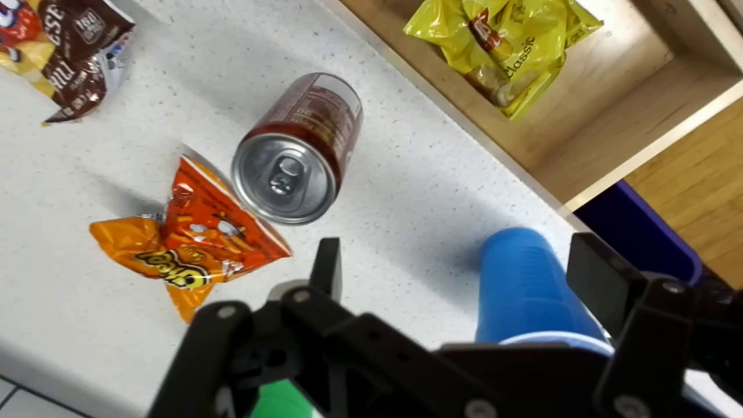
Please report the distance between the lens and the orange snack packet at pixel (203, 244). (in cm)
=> approximately 31.6 centimetres
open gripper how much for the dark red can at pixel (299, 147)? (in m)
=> approximately 0.053 metres
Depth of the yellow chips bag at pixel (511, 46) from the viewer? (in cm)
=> approximately 35.7 centimetres
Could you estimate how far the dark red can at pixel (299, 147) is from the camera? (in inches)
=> approximately 8.1 inches
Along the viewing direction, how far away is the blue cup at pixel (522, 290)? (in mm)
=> approximately 276 millimetres
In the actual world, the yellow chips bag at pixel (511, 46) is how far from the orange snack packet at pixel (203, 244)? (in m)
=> approximately 0.294 metres
